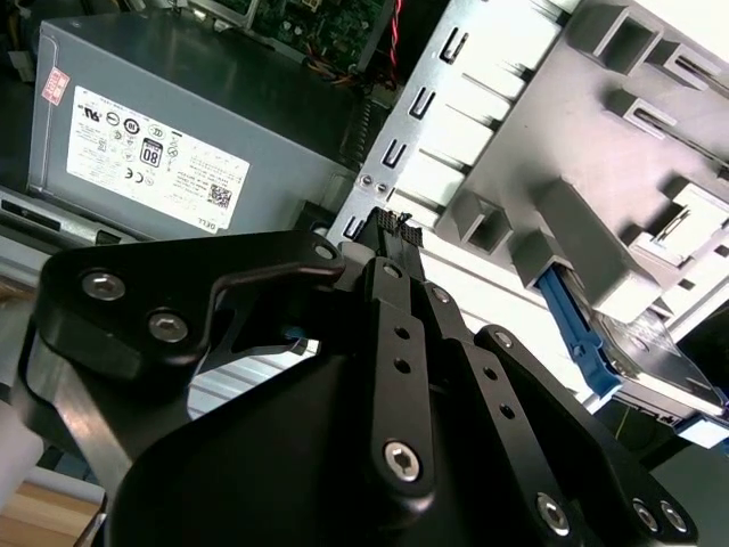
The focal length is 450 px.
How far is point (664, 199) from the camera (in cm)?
35.6
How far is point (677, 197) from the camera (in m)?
0.342
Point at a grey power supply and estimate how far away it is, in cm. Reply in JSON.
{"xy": [178, 130], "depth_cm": 19.4}
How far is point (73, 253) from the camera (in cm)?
7.4
